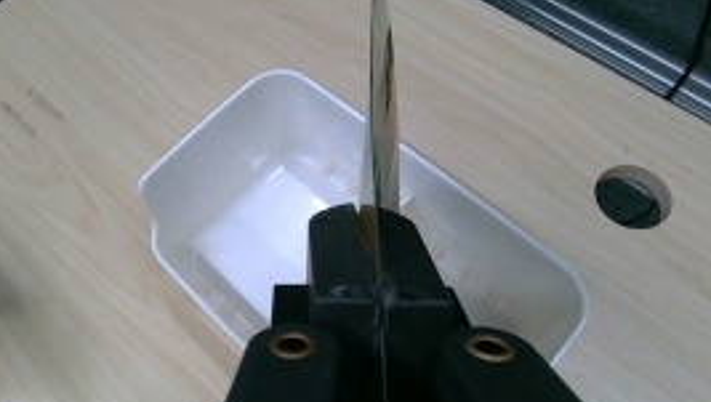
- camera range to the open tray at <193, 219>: 0.392 m
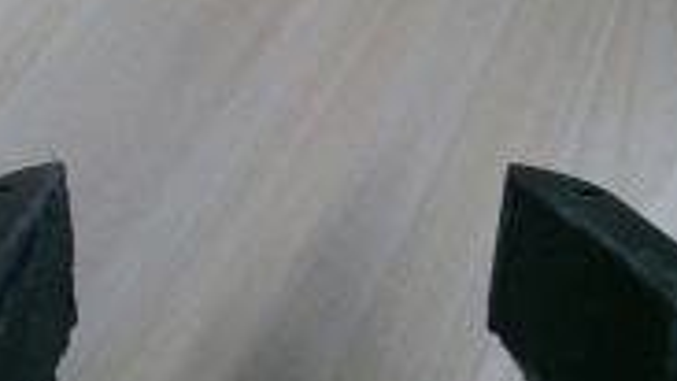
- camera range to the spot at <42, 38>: 0.161 m
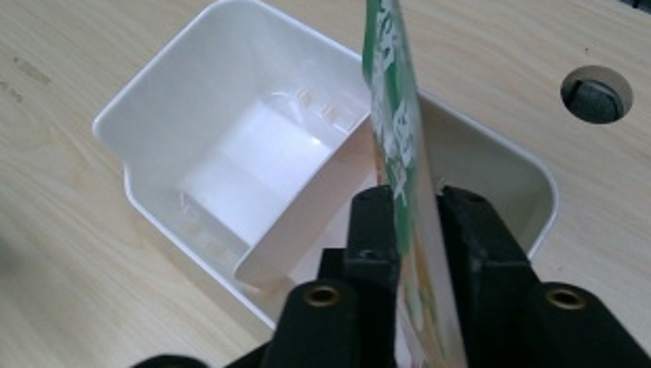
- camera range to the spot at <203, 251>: 0.308 m
